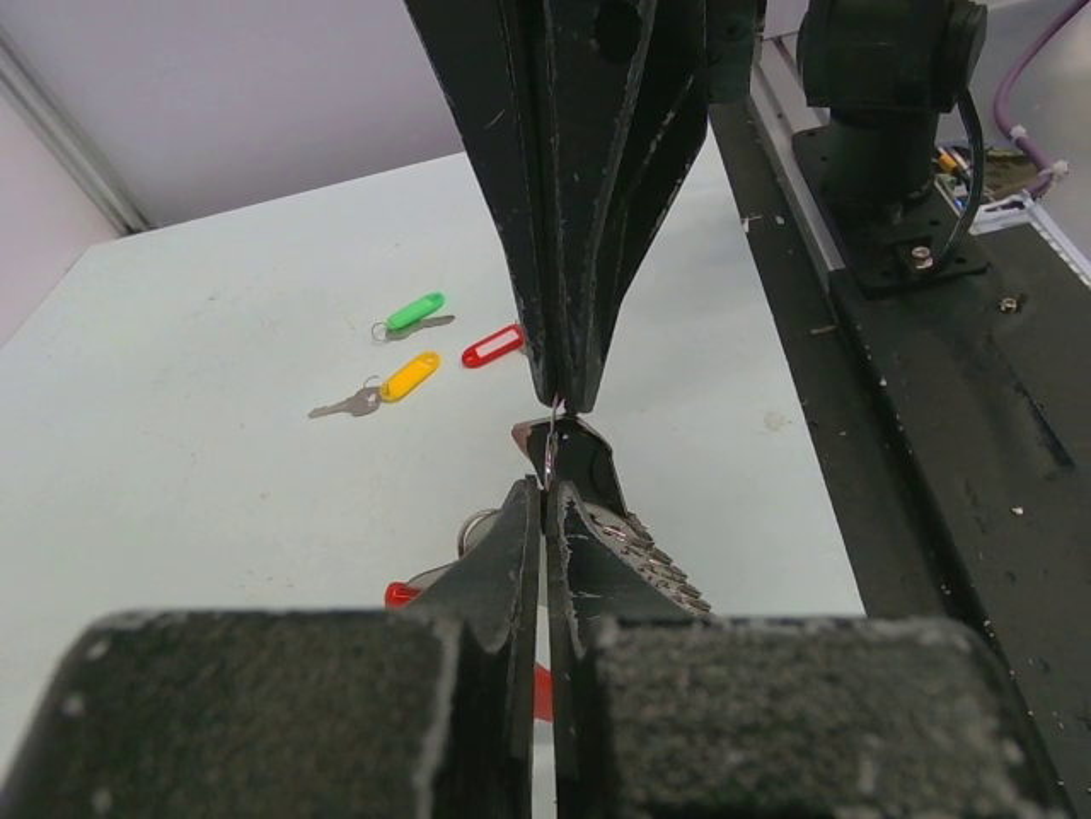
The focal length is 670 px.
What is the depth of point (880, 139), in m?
0.39
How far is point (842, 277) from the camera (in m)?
0.41
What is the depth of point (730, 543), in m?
0.32
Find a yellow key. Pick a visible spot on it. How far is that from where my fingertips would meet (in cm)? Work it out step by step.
Where the fingertips would meet: at (542, 494), depth ~ 14.9 cm
Yellow key: at (411, 376), depth ~ 45.2 cm
Forward = object depth - fingertip depth = 45.2 - 14.9 = 30.3 cm
Right of the fingertips ~ -9.3 cm
Down from the fingertips ~ -4.4 cm
Distance = sqrt(forward**2 + right**2 + down**2) = sqrt(30.3**2 + (-9.3)**2 + (-4.4)**2) = 32.0 cm
